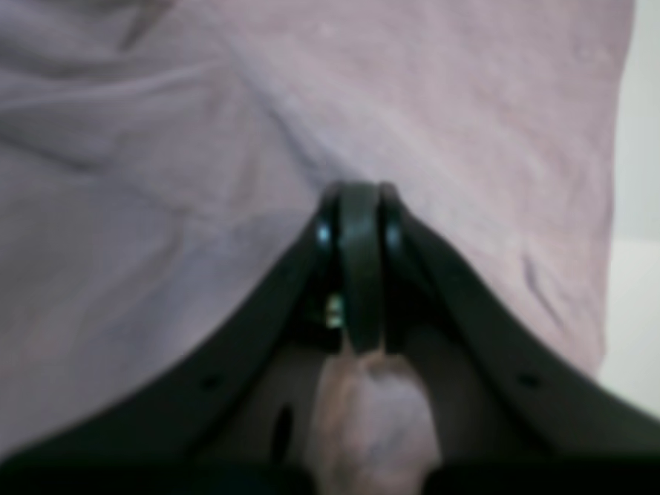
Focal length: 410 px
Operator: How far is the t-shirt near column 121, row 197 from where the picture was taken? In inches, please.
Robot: 5.2 inches
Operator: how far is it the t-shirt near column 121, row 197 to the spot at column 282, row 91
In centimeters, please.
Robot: 5.9 centimeters
